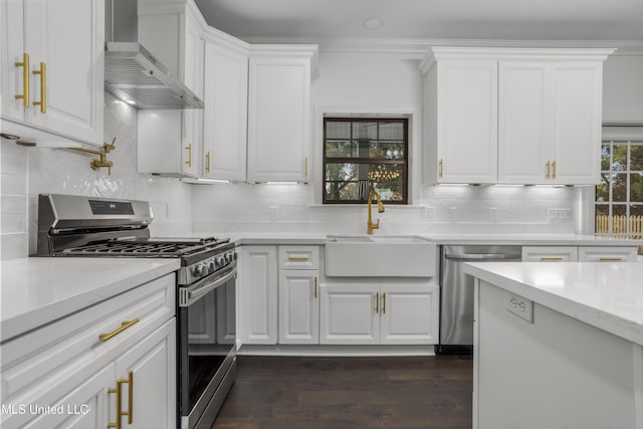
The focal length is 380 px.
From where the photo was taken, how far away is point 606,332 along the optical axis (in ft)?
2.91

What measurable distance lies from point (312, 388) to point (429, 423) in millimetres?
756

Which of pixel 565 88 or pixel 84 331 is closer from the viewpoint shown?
pixel 84 331

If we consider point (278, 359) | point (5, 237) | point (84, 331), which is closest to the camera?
point (84, 331)

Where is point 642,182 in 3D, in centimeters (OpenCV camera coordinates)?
(313, -31, 375)

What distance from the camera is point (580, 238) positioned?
3.21 metres

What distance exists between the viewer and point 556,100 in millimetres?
3334

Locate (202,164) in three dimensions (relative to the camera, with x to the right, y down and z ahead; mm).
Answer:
(-932, -393, 3004)

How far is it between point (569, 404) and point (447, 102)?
2768 mm

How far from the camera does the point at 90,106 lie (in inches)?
61.3

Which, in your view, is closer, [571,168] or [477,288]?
[477,288]

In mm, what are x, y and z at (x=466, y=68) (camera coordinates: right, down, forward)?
(1250, -1254, 3303)

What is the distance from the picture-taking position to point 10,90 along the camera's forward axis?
1178 mm

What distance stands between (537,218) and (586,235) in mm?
444

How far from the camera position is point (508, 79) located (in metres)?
3.31

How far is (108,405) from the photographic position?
1.13 meters

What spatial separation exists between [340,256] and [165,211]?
55.7 inches

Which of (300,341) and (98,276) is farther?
(300,341)

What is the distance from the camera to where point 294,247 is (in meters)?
2.99

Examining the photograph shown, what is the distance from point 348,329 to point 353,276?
1.36 feet

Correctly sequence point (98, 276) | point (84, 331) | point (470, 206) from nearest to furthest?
point (84, 331), point (98, 276), point (470, 206)

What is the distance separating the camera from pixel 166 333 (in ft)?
5.05

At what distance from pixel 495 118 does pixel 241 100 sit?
2185 mm
